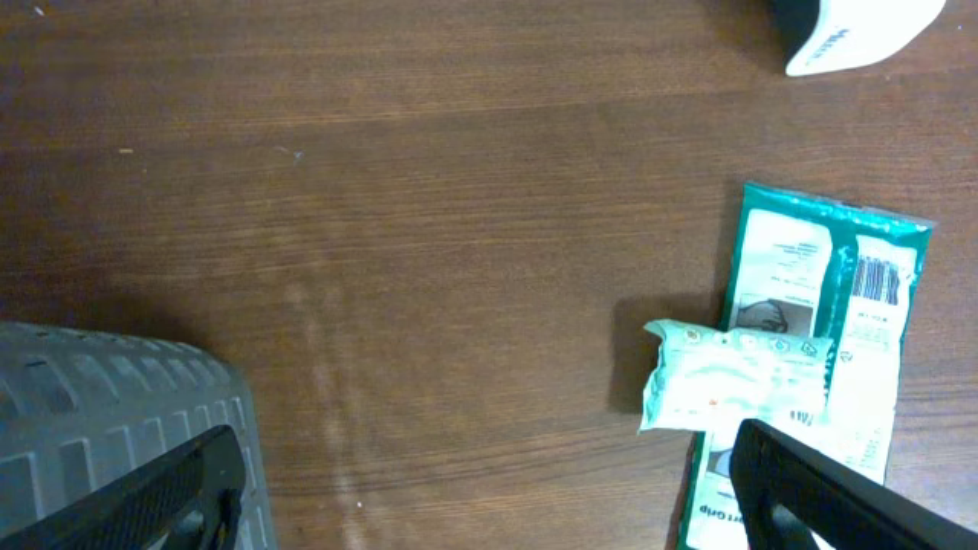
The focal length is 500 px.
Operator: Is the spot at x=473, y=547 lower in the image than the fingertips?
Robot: Yes.
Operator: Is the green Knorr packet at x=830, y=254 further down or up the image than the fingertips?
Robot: In the image, the green Knorr packet at x=830, y=254 appears further up.
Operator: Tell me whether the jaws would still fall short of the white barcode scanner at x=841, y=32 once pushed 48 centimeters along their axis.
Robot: No
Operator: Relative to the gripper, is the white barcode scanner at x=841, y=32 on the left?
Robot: No
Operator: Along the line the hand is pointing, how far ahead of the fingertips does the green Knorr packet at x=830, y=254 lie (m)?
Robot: 0.257 meters in the pointing direction.
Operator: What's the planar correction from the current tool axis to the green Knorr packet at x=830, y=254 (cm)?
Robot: Go 24.6 centimeters right and 7.0 centimeters down.
